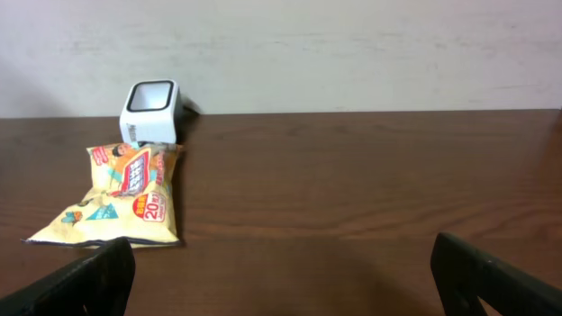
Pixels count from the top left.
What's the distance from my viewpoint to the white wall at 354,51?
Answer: 55.5 centimetres
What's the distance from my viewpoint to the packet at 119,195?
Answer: 31.7 centimetres
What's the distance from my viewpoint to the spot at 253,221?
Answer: 34.0 centimetres
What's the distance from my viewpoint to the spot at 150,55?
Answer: 56.0 centimetres
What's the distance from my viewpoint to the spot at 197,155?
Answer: 47.6 centimetres
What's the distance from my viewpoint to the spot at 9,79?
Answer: 58.6 centimetres
